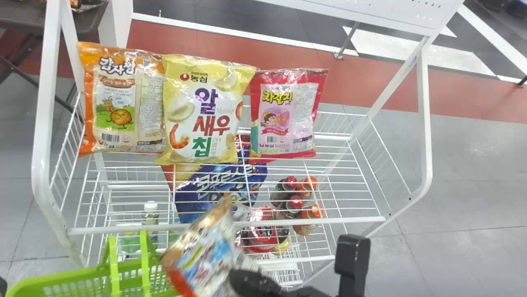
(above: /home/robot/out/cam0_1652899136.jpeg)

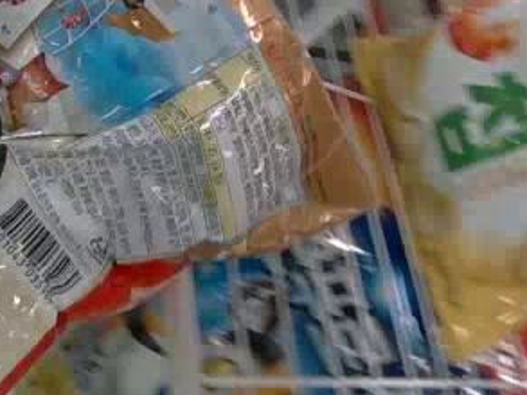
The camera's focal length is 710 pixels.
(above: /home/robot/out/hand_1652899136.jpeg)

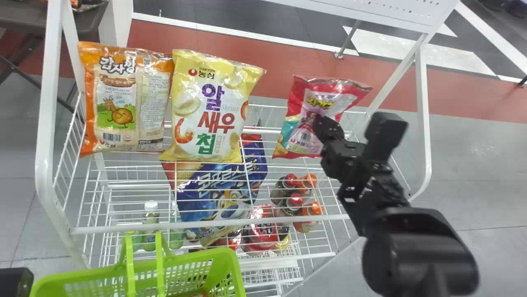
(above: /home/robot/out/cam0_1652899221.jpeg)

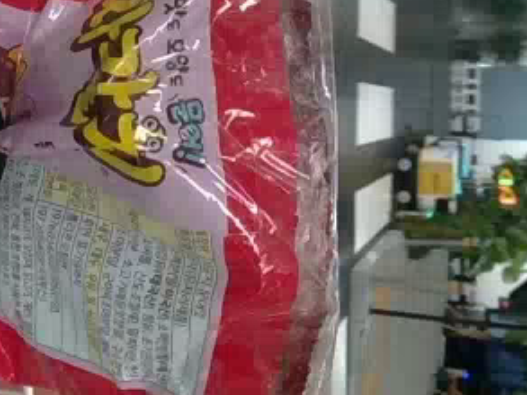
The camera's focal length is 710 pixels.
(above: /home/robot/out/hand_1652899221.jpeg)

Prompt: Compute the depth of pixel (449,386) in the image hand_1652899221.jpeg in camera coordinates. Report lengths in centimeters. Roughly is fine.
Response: It's about 772 centimeters away.

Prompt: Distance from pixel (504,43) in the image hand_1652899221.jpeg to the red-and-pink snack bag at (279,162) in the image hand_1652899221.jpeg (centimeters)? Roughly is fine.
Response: Straight line: 701 centimeters.

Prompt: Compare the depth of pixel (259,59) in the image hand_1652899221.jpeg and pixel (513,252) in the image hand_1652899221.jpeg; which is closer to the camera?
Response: It looks like pixel (259,59) in the image hand_1652899221.jpeg is nearer.

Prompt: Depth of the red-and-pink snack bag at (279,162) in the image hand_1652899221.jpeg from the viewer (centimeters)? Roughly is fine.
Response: Looks like 17 centimeters.

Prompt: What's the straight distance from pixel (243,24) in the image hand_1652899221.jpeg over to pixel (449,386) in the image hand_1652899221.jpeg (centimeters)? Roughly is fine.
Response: Roughly 806 centimeters.

